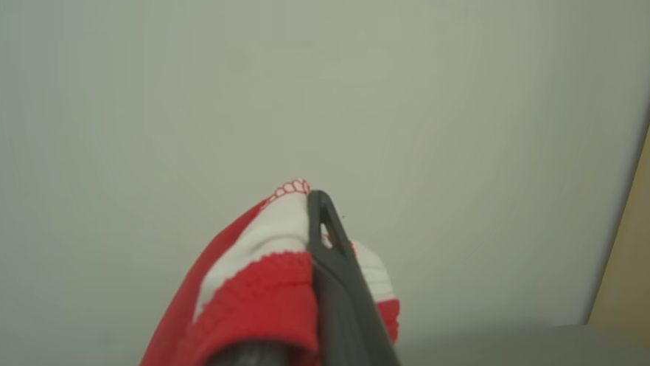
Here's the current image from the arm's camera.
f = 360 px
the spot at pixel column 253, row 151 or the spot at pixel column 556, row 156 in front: the spot at pixel column 253, row 151
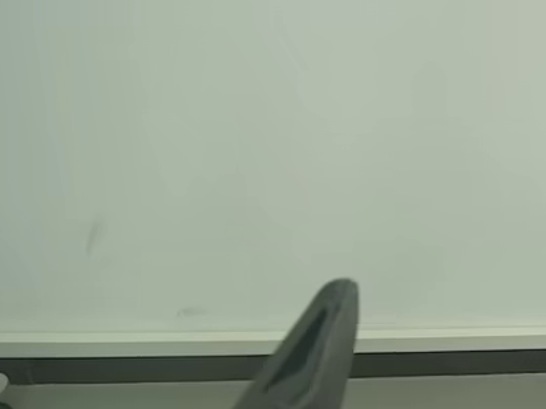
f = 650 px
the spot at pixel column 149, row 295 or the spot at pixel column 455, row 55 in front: the spot at pixel column 455, row 55
